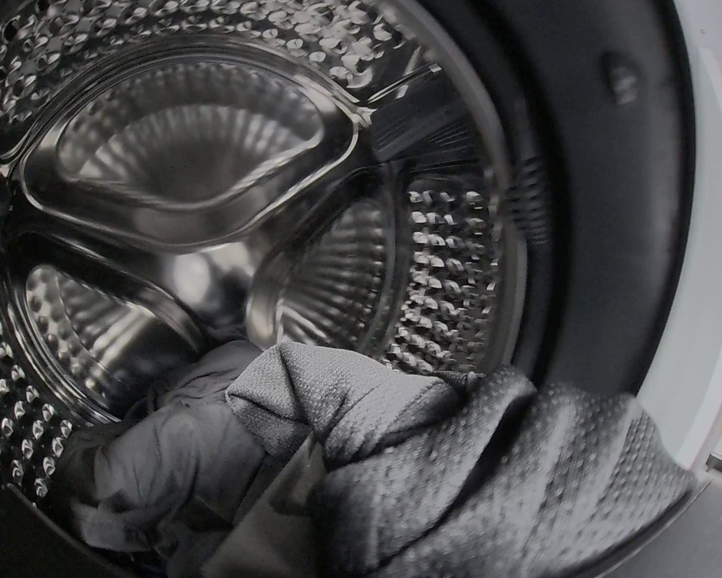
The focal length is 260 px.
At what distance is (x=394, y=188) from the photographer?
0.338 metres

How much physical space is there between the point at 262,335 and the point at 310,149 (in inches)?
8.31

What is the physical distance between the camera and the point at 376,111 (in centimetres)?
27.5

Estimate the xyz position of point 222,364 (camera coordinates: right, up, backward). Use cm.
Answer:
(-11.6, -6.4, -19.4)

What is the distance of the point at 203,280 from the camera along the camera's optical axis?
0.221m

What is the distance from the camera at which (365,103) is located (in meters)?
0.281

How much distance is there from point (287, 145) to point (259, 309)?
178mm

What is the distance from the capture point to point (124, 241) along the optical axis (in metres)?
0.179

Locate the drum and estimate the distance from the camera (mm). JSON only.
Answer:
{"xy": [175, 136], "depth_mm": 189}

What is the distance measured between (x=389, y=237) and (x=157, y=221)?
0.286 meters

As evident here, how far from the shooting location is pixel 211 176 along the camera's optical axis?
8.23 inches

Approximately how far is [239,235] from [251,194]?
4.2 cm

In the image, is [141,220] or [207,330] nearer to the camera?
[141,220]

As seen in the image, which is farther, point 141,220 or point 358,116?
point 358,116

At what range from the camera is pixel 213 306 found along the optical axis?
0.755ft

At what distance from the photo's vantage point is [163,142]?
0.605 ft

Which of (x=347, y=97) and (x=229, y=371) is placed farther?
(x=347, y=97)

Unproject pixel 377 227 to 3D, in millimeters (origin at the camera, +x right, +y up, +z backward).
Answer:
(23, 88, -359)
